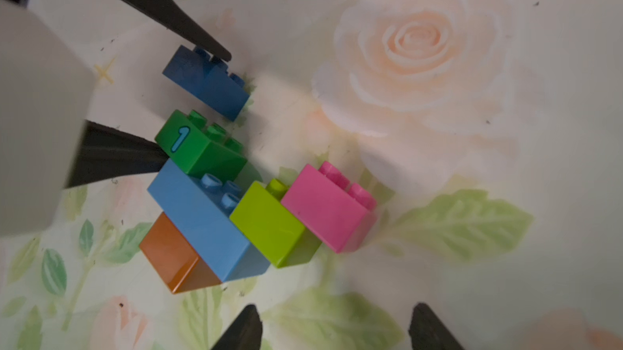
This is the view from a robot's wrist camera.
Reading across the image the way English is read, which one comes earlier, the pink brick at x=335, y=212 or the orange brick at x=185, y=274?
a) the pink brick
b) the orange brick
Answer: b)
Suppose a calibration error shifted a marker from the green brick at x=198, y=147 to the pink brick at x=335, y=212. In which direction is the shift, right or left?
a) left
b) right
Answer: b)
